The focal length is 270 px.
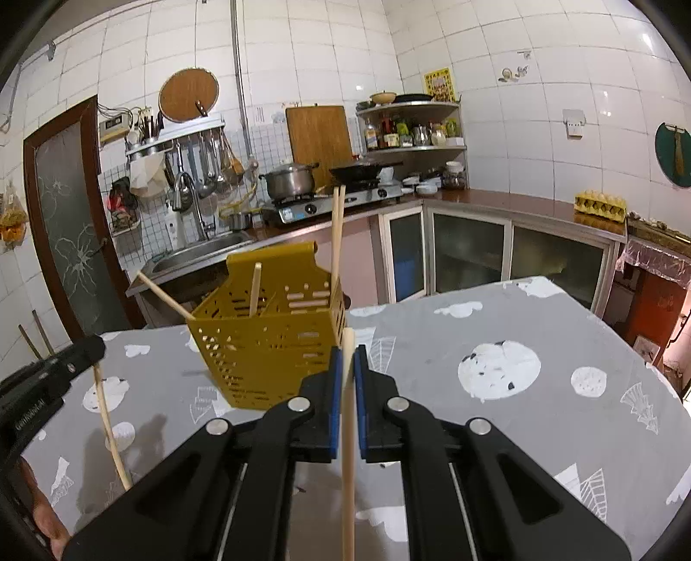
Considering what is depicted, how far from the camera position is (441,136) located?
1535mm

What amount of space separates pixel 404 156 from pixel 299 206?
1179 mm

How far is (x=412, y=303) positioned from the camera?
1.417 feet

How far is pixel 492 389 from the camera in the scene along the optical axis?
0.248 meters

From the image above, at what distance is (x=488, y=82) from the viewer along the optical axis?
46.75 inches

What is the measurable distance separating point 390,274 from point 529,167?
114.4cm

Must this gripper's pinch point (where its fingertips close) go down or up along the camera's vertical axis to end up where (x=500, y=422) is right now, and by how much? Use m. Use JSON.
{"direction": "down", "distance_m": 0.103}

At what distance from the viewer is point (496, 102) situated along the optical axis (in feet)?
4.007

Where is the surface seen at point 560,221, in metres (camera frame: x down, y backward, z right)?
(-0.248, -0.789, 0.855)

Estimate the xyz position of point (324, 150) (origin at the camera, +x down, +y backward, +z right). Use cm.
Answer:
(-87.8, -160.6, -14.5)

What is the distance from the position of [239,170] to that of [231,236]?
40.2 centimetres

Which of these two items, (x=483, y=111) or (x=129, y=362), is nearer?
(x=129, y=362)

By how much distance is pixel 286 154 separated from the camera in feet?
4.949

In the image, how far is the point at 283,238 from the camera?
41.79 inches

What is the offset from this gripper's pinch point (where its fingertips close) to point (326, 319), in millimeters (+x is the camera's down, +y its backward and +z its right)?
(-7, -87, -17)

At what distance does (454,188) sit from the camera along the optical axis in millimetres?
1700

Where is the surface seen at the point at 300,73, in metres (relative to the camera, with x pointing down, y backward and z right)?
(-1.413, -1.356, -0.309)

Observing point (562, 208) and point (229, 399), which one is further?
point (562, 208)

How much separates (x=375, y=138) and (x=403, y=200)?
2.144 ft

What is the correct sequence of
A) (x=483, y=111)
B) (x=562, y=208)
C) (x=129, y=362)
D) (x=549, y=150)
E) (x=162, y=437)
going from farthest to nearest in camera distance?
(x=483, y=111)
(x=549, y=150)
(x=562, y=208)
(x=129, y=362)
(x=162, y=437)

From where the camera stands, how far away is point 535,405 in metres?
0.210

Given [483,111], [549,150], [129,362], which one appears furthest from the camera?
[483,111]

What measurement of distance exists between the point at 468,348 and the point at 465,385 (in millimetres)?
65

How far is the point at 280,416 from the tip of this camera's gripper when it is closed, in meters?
0.066

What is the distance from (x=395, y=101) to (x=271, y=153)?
91.7 cm

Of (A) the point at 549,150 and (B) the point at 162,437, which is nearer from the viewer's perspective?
(B) the point at 162,437

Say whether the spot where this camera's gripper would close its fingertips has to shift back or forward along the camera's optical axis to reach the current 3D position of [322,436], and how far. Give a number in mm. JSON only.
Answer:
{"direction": "back", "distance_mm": 66}
